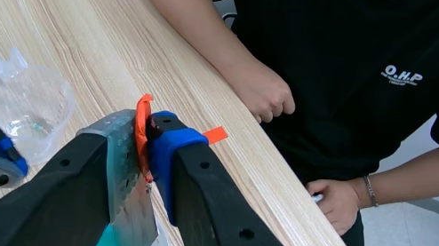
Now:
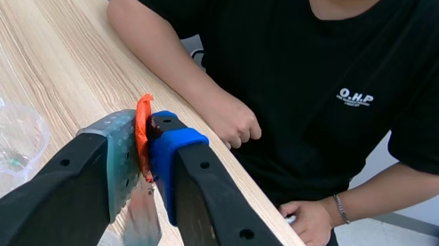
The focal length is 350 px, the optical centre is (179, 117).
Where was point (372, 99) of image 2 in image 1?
[421, 78]
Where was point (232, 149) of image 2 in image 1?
[262, 123]
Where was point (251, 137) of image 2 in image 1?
[284, 111]
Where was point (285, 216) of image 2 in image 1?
[312, 194]
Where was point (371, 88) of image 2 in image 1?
[421, 66]
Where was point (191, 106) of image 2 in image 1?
[221, 75]
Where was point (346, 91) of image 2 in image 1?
[392, 68]
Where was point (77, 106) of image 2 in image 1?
[103, 69]
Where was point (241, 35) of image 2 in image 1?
[281, 0]
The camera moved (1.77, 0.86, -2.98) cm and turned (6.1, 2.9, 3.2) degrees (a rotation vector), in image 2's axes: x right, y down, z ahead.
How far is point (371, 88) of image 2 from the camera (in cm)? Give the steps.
In image 1: (421, 66)
Lens distortion: too large to triangulate
Depth ≈ 55.5 cm
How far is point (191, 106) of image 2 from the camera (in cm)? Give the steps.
In image 1: (221, 75)
Lens distortion: small
With the camera's turn undone = (221, 75) rotated by (-6.1, -2.9, -3.2) degrees = (202, 111)
Parallax in x = 202 - 191 = 11 px
Pixels from centre = 202 - 179 = 23 px
Depth = (focal length × move right - pixels from centre × move ahead) / parallax = (350 × 1.77 - 23 × (-2.98)) / 11 = (619.5 - (-68.54)) / 11 = 688.04 / 11 = 62.5 cm
